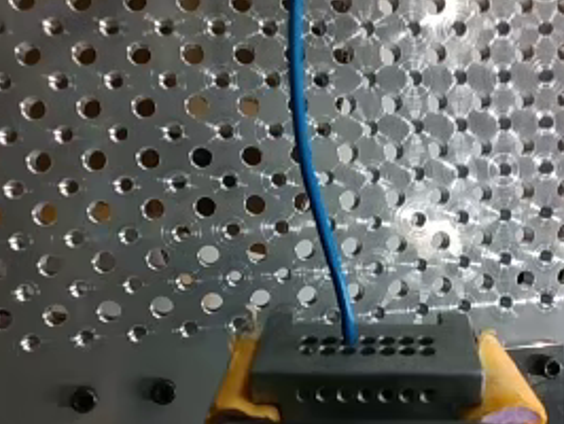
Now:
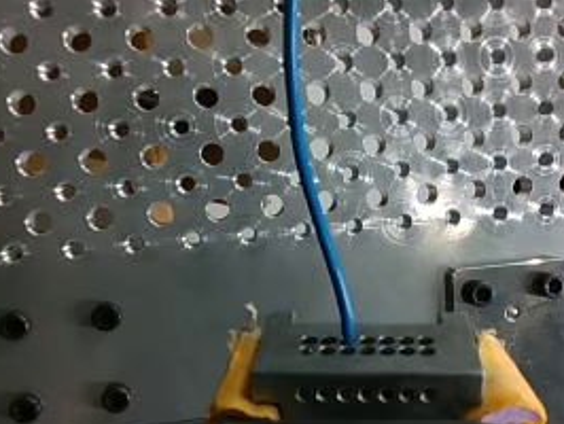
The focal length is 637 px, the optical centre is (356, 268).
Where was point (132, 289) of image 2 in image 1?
[185, 368]
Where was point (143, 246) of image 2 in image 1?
[196, 331]
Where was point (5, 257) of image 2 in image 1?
[79, 341]
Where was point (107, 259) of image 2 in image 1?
[165, 342]
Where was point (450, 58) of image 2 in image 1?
[464, 170]
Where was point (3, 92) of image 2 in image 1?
[84, 202]
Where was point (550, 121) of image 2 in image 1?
[550, 223]
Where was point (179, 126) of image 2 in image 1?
[230, 228]
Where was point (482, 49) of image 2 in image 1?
[491, 163]
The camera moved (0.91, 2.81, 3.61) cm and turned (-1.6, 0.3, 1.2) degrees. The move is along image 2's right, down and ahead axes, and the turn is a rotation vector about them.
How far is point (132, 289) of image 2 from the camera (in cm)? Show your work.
In image 1: (185, 368)
Lens distortion: small
With the camera's turn undone = (185, 368) rotated by (1.6, -0.3, -1.2) degrees = (184, 354)
Shift in y = 354 − 289 = 65 px
Pixels from centre = 354 − 268 = 86 px
Depth = (focal length × move down − pixels from centre × move ahead) / shift = (637 × 2.81 − 86 × 3.61) / 65 = (1789.97 − 310.46) / 65 = 1479.51 / 65 = 22.8 cm
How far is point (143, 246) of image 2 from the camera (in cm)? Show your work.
In image 1: (196, 331)
Lens distortion: small
With the camera's turn undone = (196, 331) rotated by (1.6, -0.3, -1.2) degrees = (194, 317)
Shift in y = 317 − 246 = 71 px
Pixels from centre = 317 − 268 = 49 px
Depth = (focal length × move down − pixels from centre × move ahead) / shift = (637 × 2.81 − 49 × 3.61) / 71 = (1789.97 − 176.89) / 71 = 1613.08 / 71 = 22.7 cm
